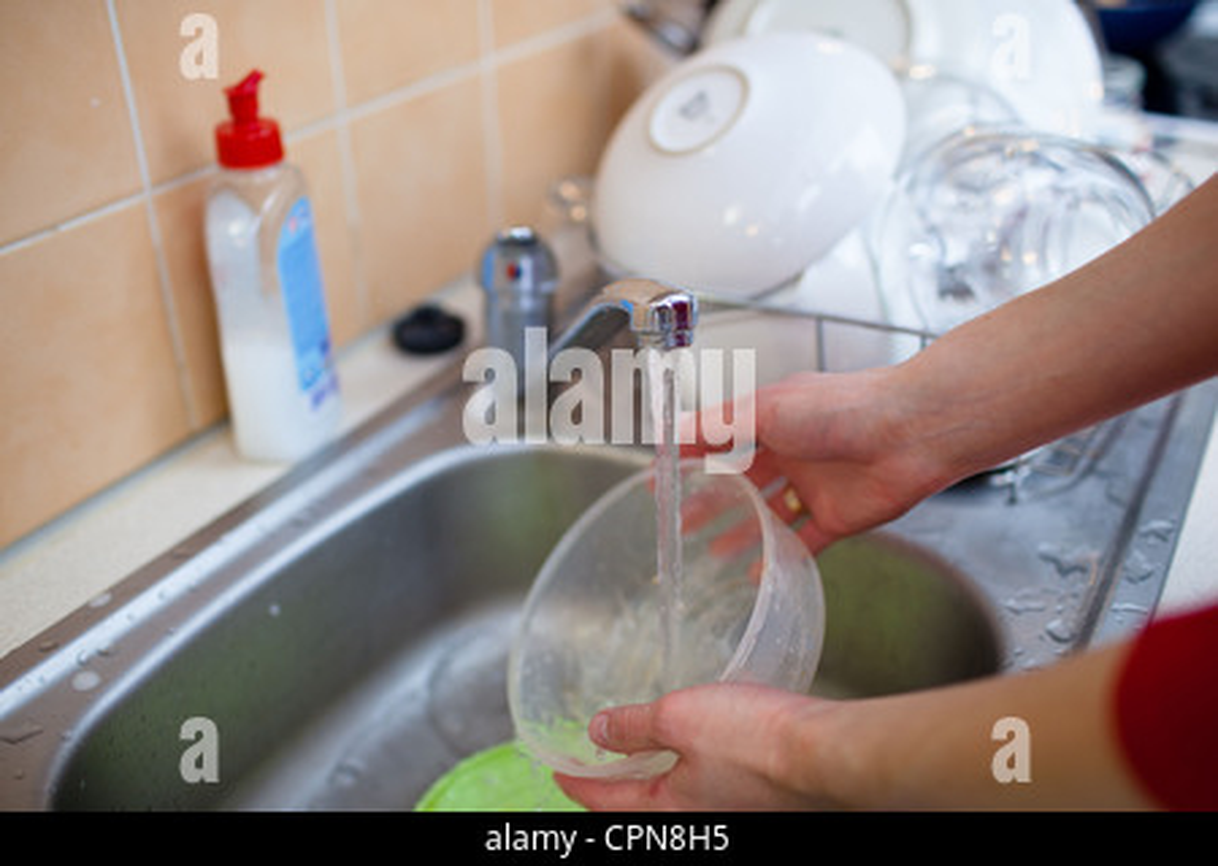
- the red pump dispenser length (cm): 4.6
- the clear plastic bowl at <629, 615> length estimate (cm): 17.9
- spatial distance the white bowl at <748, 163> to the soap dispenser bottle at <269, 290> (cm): 26.9
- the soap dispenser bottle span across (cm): 5.8
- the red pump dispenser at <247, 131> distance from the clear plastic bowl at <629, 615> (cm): 33.7
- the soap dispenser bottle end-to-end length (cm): 20.8
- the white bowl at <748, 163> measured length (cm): 18.6
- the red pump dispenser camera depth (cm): 88.1
